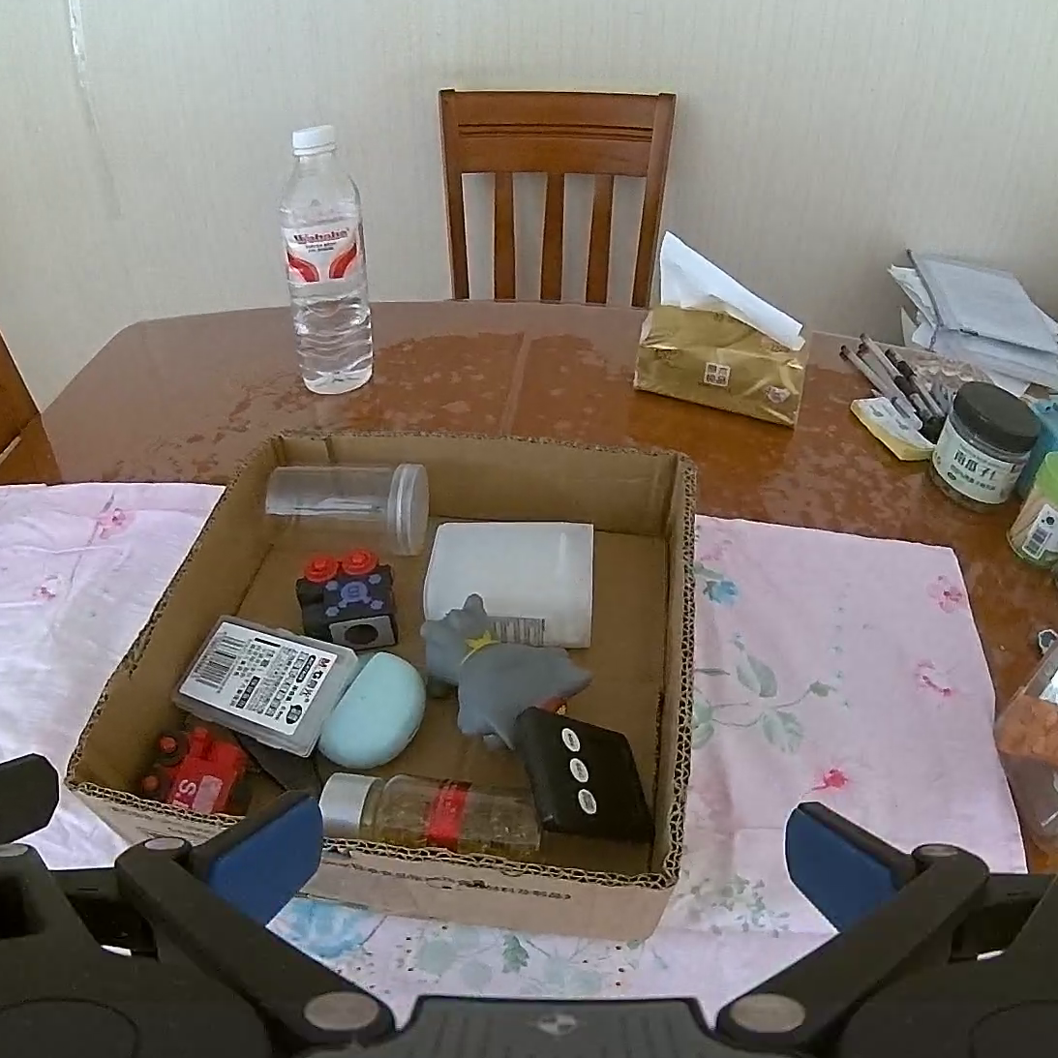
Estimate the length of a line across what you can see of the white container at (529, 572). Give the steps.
Actual size ≈ 8.2 cm
Edges: (425, 581), (592, 585)
Size in pixels = sqrt((592 - 425)^2 + (585 - 581)^2) = 167 px
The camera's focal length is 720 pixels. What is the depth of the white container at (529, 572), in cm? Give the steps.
Depth = focal length * actual size / size in pixels = 720 * 8.2 / 167 = 35.4 cm
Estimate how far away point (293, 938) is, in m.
0.289
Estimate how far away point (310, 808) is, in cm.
12.5
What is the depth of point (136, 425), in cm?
53.6
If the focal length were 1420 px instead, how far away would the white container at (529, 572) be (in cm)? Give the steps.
Depth = focal length * actual size / size in pixels = 1420 * 8.2 / 167 = 69.7 cm
